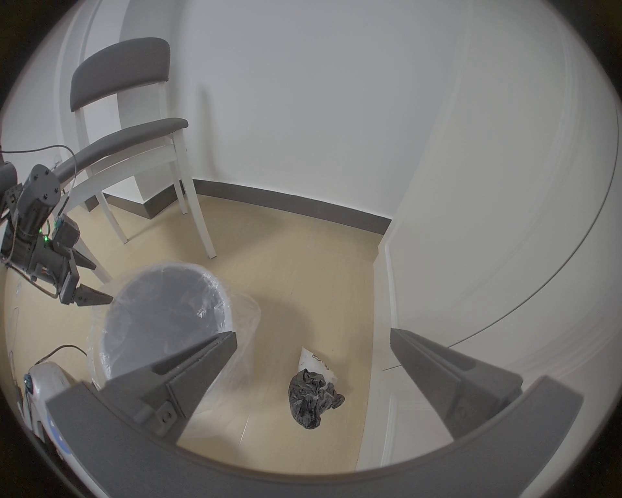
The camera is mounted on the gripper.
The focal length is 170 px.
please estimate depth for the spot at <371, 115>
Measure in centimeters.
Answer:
Looking through the camera, the spot at <371, 115> is about 45.2 cm away.
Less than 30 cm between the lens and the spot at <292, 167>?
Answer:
No.
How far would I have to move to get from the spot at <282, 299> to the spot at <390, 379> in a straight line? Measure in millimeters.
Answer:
The spot at <282, 299> and the spot at <390, 379> are 350 mm apart.
